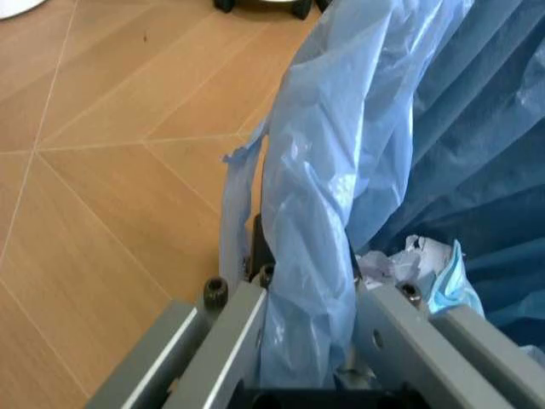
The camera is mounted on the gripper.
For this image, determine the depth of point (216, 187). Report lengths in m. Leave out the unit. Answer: 0.534
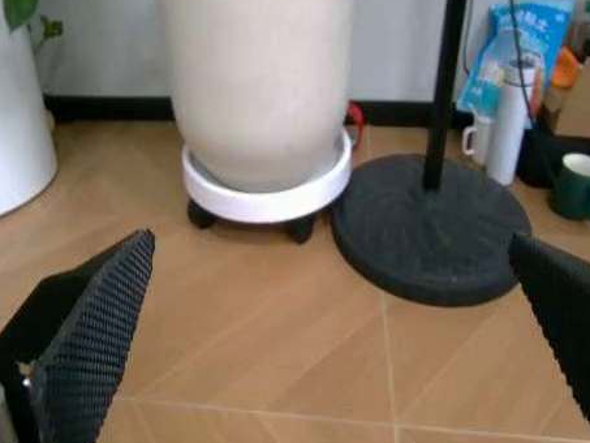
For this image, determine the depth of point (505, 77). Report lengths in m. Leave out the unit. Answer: 1.036
